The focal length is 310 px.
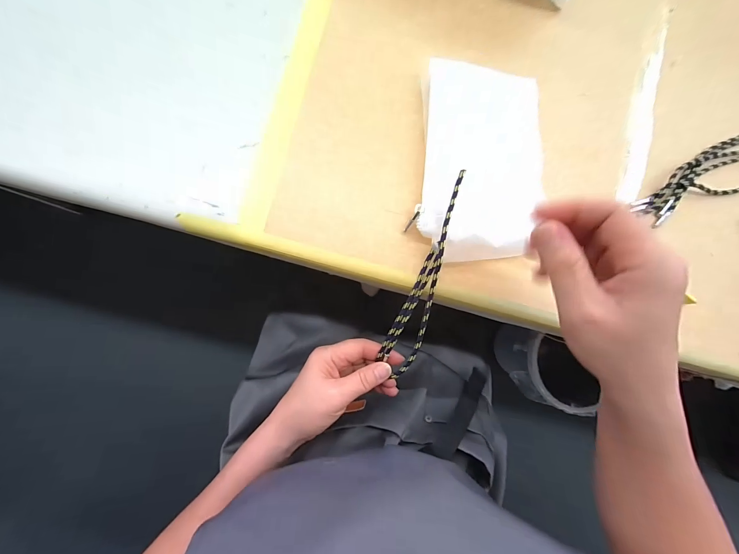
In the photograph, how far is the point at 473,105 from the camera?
0.304m

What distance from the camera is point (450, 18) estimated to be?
345mm

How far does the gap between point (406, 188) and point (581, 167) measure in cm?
20.7

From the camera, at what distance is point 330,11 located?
12.83 inches

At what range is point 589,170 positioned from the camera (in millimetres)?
348

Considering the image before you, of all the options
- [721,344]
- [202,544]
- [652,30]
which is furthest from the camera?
[652,30]

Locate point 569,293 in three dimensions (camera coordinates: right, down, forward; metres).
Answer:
(0.125, 0.010, 0.195)

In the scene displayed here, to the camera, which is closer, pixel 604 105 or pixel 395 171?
pixel 395 171

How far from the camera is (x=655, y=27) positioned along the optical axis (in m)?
0.376

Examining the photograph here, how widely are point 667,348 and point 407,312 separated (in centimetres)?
18.4

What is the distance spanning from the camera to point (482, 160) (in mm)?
296

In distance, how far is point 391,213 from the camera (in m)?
0.308

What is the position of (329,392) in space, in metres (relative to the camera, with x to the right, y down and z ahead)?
(-0.037, 0.107, 0.290)

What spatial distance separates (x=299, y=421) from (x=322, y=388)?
36 millimetres

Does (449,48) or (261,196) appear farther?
(449,48)

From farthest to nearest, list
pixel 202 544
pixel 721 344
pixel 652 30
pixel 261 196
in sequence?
pixel 652 30, pixel 721 344, pixel 261 196, pixel 202 544

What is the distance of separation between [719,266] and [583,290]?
0.315 metres

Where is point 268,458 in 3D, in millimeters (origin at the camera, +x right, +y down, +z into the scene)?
(-92, 167, 286)

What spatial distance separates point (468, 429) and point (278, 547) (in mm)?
248

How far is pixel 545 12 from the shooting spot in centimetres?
36.1

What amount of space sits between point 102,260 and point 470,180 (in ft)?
4.086

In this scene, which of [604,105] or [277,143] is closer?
[277,143]

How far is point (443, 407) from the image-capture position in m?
0.390
